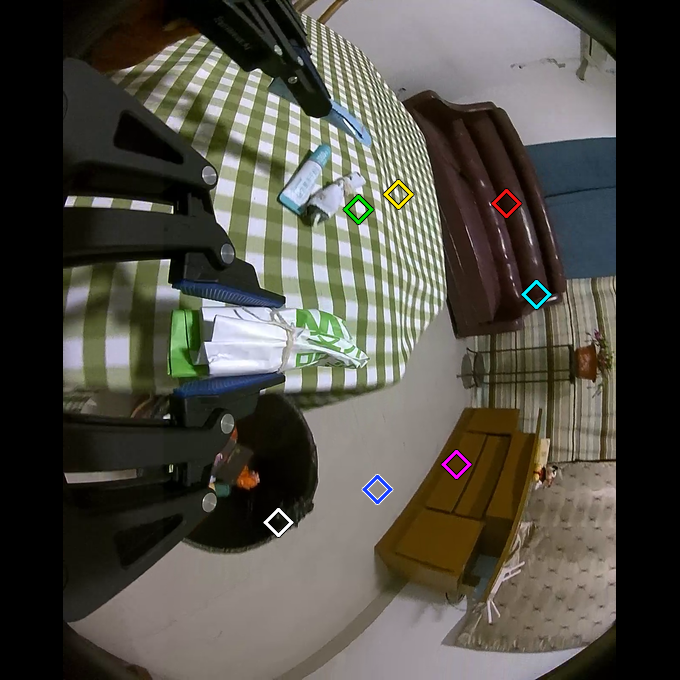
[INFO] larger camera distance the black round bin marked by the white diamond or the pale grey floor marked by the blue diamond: The pale grey floor
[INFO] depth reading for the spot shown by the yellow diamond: 34 cm
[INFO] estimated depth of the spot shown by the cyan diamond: 173 cm
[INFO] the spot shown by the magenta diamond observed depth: 140 cm
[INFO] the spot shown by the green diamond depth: 24 cm
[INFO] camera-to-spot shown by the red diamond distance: 158 cm
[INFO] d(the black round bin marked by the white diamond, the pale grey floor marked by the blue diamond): 101 cm
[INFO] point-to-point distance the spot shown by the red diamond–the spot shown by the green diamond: 210 cm
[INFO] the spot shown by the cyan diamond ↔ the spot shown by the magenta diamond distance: 150 cm
